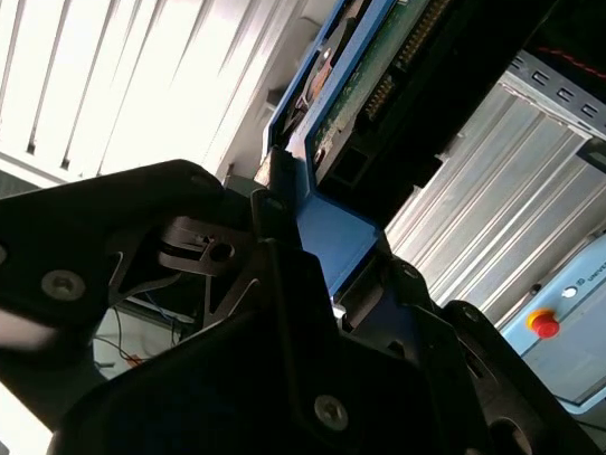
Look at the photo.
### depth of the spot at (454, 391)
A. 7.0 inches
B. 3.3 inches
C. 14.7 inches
B. 3.3 inches

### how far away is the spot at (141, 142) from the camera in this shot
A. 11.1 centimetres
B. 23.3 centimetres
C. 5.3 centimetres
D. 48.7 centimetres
D. 48.7 centimetres

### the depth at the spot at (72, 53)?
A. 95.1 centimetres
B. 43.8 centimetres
B. 43.8 centimetres

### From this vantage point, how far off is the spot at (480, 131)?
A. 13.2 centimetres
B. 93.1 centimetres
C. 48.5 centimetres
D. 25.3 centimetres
C. 48.5 centimetres

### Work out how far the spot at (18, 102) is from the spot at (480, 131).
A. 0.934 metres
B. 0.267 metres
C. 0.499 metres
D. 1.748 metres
C. 0.499 metres

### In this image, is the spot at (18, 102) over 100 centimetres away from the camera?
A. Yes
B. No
B. No

